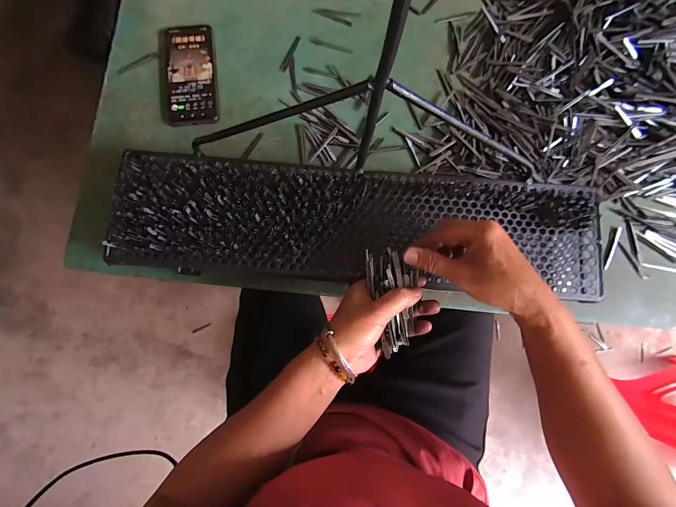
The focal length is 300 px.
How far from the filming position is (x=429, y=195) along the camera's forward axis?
370mm

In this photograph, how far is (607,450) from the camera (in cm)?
25.0

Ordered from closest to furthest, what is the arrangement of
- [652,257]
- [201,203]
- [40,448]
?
[201,203]
[652,257]
[40,448]

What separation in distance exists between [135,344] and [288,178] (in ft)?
3.24

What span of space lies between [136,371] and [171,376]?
11.7cm

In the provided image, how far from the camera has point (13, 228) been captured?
1.03m

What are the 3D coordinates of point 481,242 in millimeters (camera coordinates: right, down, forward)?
(130, -10, 268)

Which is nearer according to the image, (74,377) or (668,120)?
(668,120)

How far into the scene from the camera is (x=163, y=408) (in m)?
0.98

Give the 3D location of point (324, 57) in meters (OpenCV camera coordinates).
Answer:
(-0.021, -0.311, 0.473)

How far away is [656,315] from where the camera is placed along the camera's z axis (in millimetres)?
423

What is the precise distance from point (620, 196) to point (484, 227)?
0.34m

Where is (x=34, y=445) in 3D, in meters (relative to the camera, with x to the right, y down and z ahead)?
(-1.023, 0.647, 1.004)

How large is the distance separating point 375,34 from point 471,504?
23.83 inches

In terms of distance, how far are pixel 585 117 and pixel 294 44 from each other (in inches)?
18.05

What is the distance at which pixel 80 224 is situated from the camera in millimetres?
428

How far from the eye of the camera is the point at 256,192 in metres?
0.35

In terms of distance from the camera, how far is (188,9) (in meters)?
0.48

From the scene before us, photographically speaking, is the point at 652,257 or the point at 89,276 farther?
the point at 89,276

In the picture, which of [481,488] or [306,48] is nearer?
[481,488]

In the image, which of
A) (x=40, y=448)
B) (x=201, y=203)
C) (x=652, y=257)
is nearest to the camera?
(x=201, y=203)

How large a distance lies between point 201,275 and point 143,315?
0.78m

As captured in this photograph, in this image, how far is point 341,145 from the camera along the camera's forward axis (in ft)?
1.48
